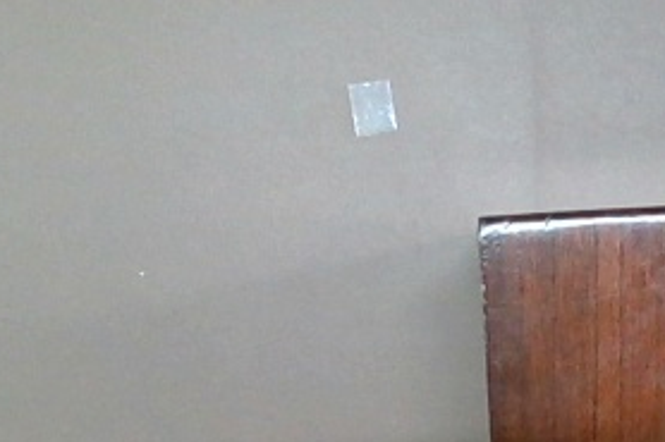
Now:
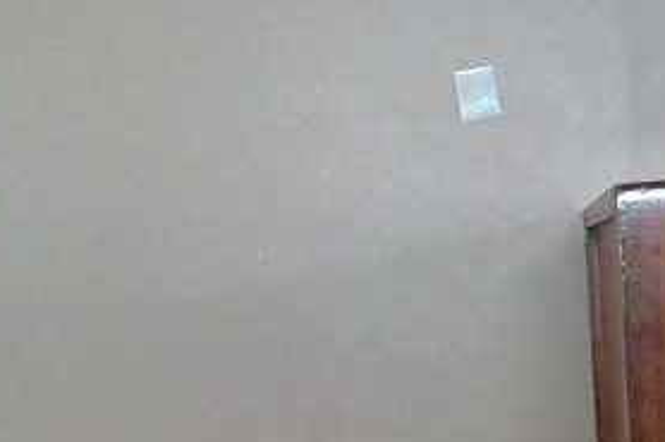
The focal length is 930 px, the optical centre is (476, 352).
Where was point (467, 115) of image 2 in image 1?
[362, 130]
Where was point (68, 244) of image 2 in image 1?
out of view
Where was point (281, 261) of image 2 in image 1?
[165, 281]
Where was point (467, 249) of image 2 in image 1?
[362, 271]
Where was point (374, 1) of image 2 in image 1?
[264, 8]
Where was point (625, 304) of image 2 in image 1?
[488, 346]
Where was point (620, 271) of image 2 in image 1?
[484, 310]
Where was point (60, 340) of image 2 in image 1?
out of view
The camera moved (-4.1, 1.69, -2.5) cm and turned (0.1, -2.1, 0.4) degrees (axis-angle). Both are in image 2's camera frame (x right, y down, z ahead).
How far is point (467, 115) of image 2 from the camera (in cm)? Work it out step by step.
In image 1: (362, 130)
Lens distortion: small
Without the rotation = (362, 130) rotated by (-0.1, 2.1, -0.4) degrees = (395, 133)
Shift in x = 395 - 467 = -72 px
Pixels from centre = 395 - 476 = -81 px
Depth = (focal length × move right - pixels from centre × move ahead) / shift = (930 × (-4.1) - (-81) × (-2.5)) / (-72) = (-3813 - 202.5) / (-72) = -4015.5 / (-72) = 55.8 cm
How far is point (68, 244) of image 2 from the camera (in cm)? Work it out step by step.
In image 1: out of view, so can't triangulate
Depth by eye ≈ 57.5 cm
